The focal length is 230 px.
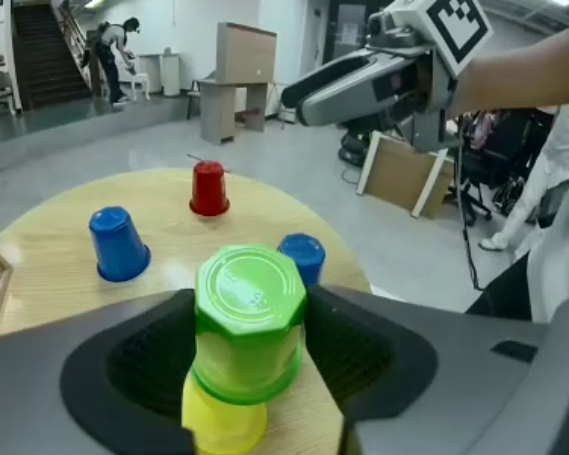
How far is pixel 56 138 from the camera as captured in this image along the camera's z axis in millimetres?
1633

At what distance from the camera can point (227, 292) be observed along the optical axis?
9.2 centimetres

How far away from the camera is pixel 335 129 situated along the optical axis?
3.559m

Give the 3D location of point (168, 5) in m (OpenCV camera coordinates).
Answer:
(-1.755, -3.547, 2.276)

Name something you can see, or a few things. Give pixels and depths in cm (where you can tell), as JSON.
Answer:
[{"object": "green cup", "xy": [251, 318], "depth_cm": 8.7}, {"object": "yellow cup", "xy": [223, 422]}]

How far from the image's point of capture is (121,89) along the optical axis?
2.671 meters

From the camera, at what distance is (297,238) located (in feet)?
0.809

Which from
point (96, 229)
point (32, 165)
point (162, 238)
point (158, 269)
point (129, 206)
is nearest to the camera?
point (96, 229)

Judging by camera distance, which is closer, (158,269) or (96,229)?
(96,229)

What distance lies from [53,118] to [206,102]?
204.5 cm

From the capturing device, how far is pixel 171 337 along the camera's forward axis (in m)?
0.071

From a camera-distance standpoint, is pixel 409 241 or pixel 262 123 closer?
pixel 409 241

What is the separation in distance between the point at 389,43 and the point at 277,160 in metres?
2.216

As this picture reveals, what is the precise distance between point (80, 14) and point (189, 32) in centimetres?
300.7

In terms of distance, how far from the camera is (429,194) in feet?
5.530

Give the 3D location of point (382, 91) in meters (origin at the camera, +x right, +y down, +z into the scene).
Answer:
(0.081, -0.103, 0.157)

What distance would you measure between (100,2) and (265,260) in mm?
6493

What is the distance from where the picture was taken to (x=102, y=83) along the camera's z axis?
241.0 centimetres
